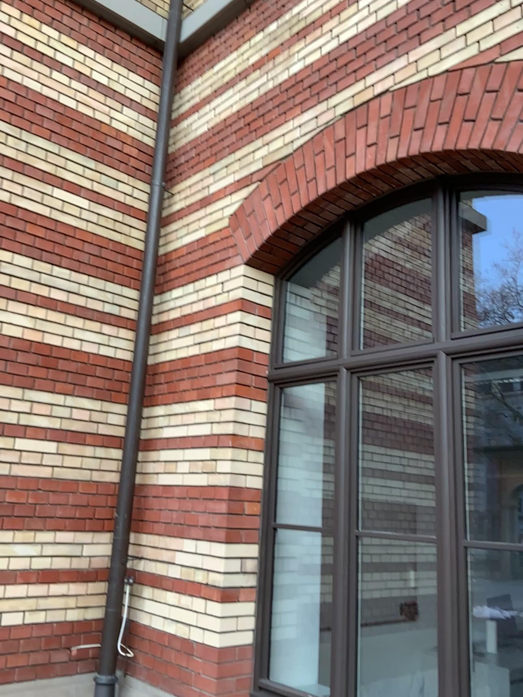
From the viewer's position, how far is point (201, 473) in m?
3.65

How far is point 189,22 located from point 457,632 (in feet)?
13.9

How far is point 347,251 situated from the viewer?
346cm

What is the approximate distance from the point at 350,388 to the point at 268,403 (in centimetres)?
60

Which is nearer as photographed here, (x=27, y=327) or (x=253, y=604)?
(x=253, y=604)

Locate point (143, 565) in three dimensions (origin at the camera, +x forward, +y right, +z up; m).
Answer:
(3.74, -0.68, -1.24)

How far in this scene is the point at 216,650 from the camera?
129 inches

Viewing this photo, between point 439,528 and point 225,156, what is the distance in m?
2.56

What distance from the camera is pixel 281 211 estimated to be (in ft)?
11.6

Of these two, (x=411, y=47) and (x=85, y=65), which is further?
(x=85, y=65)

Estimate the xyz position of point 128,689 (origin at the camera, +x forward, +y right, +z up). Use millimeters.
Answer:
(3637, -738, -1893)

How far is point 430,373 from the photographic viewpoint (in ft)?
9.64

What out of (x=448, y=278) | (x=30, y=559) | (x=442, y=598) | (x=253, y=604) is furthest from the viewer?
(x=30, y=559)

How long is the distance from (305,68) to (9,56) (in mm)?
1817

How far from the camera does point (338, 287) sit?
3421mm

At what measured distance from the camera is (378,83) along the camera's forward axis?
3.17 m

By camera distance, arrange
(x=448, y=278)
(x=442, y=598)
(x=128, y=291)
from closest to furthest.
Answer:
(x=442, y=598) < (x=448, y=278) < (x=128, y=291)

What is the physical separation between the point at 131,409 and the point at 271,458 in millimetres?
945

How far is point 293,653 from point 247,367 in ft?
5.48

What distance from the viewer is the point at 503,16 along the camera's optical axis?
2694mm

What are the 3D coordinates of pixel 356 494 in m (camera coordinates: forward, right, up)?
(3.24, 0.47, -0.73)

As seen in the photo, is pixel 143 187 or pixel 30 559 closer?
pixel 30 559

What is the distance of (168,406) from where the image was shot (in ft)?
12.8
